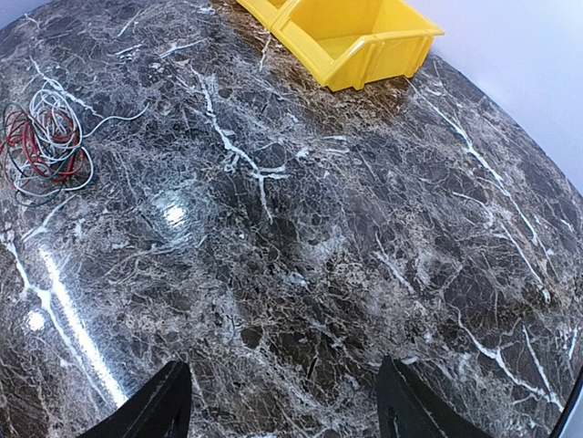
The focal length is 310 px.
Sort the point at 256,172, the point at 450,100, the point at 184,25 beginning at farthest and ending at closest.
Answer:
1. the point at 184,25
2. the point at 450,100
3. the point at 256,172

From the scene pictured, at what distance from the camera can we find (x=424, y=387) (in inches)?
2.83

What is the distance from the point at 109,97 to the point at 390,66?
330mm

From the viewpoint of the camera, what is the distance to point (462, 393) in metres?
0.20

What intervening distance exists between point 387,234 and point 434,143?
13.8cm

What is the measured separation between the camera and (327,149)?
29.4cm

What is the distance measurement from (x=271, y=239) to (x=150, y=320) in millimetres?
114

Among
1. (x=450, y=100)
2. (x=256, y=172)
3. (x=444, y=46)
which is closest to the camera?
(x=256, y=172)

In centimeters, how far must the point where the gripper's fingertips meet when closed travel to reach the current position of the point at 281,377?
12.3

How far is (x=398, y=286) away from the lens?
0.786 feet

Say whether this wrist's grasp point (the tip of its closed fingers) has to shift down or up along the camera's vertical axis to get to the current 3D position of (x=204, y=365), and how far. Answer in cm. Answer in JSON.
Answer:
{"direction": "down", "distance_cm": 5.1}

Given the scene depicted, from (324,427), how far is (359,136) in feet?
0.87

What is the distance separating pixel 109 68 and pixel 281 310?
36.0 centimetres

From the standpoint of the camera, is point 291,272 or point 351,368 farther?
point 291,272

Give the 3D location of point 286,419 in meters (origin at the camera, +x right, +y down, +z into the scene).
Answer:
(0.002, 0.139, 0.188)

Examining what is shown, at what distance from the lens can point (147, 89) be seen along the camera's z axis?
12.37 inches

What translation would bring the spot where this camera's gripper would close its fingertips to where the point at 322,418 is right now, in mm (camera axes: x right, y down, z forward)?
(28, 89, 97)

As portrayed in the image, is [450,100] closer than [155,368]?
No

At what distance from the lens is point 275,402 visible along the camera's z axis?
7.60 inches

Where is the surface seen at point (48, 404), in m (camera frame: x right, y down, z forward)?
(-0.184, 0.144, 0.166)

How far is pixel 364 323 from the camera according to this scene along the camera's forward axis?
224mm

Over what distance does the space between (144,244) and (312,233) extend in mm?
138

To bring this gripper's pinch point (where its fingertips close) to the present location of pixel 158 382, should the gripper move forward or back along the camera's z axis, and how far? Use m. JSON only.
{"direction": "back", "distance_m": 0.017}

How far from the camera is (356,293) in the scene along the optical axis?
23.4 centimetres

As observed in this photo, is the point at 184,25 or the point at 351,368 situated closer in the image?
the point at 351,368

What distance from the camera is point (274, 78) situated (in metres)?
0.34

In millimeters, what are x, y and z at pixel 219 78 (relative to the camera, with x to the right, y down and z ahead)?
(-72, -162, 329)
